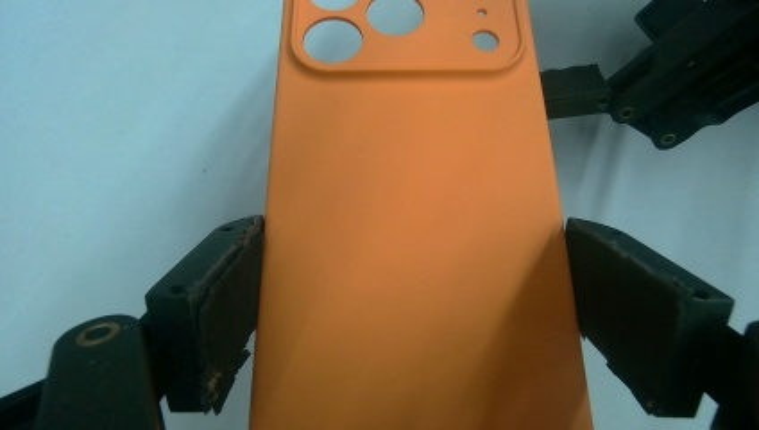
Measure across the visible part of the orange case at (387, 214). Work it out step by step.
Physical span ≈ 6.4 cm
Endpoints: (267, 214), (559, 214)
Span in pixels = 559 - 267 = 292 px
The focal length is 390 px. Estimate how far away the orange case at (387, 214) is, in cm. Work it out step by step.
Depth = focal length · physical span / span in pixels = 390 · 6.4 / 292 = 8.5 cm
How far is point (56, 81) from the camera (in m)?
0.174
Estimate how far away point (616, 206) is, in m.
0.183
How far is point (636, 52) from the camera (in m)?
0.217
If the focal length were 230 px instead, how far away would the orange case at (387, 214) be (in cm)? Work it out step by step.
Depth = focal length · physical span / span in pixels = 230 · 6.4 / 292 = 5.0 cm
